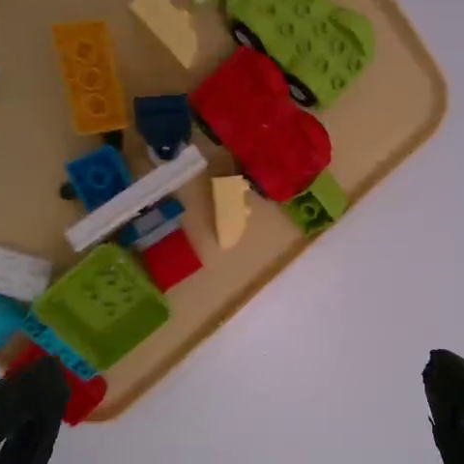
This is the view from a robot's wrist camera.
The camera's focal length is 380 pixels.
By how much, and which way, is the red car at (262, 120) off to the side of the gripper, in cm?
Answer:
1.0 to the right
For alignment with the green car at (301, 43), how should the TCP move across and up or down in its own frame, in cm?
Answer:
3.5 to the right, 7.7 up
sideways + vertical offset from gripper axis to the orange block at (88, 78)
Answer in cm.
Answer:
9.7 to the left, 5.8 up
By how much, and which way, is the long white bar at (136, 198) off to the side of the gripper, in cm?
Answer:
6.8 to the left
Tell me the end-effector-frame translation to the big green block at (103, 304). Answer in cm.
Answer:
9.3 to the left, 7.5 down, 13.0 forward
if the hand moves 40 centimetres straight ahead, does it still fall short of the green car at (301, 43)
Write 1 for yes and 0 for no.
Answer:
0
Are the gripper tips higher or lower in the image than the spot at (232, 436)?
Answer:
higher
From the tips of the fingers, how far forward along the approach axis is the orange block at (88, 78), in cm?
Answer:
17.9
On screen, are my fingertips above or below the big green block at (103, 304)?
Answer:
below
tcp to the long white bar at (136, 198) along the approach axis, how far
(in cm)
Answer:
14.8
